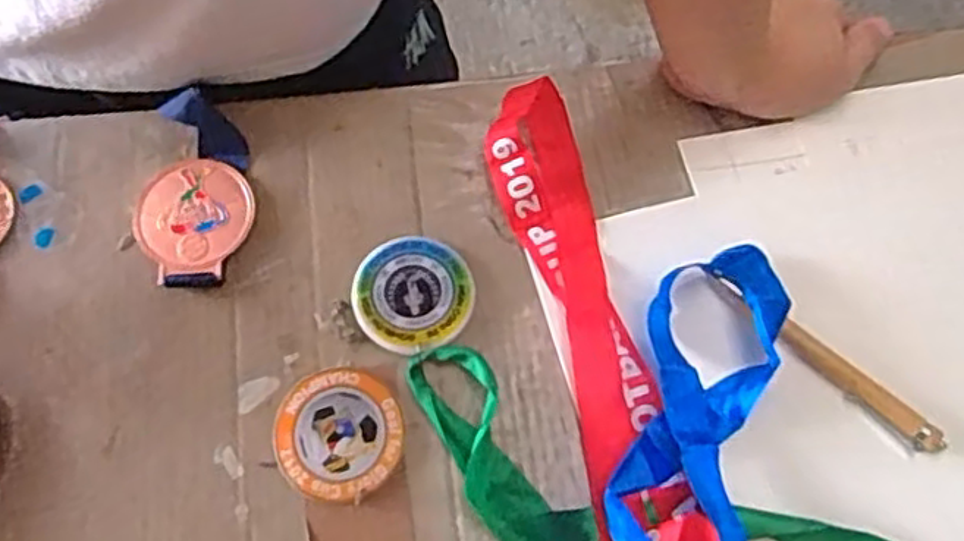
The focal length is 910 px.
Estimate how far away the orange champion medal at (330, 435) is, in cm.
43.5
